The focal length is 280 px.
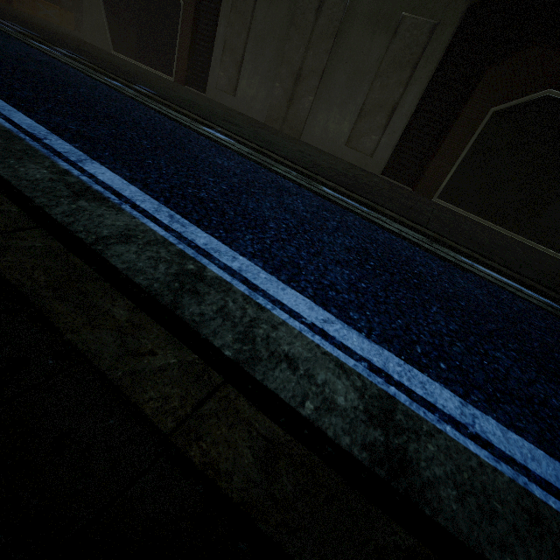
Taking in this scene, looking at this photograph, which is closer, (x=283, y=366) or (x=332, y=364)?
(x=283, y=366)

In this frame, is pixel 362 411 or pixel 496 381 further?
pixel 496 381

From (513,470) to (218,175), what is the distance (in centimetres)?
337

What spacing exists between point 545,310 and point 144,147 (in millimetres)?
5078

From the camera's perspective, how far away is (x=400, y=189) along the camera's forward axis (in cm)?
804

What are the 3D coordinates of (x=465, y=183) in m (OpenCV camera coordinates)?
(5.39, -2.80, 8.12)

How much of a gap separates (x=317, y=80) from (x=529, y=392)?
403 inches

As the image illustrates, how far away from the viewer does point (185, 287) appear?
1475 millimetres

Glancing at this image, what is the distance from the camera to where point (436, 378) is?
1.56 metres

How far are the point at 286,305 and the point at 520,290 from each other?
3.73 metres

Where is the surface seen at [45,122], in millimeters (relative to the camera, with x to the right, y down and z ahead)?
(-2294, -1548, 2744)

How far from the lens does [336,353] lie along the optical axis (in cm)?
144

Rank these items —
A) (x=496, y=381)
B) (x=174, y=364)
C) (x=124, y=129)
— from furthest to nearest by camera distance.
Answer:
(x=124, y=129), (x=496, y=381), (x=174, y=364)

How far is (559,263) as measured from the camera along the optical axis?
677cm

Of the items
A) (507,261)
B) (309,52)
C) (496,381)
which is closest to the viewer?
(496,381)

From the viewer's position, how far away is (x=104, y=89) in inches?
205

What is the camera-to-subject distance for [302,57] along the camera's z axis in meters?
9.05

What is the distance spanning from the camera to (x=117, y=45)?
42.0ft

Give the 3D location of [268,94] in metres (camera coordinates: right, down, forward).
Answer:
(-0.43, -6.66, 10.08)

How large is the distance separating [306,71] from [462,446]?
10904 mm

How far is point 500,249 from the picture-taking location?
5500 mm

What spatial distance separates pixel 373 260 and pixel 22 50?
805cm
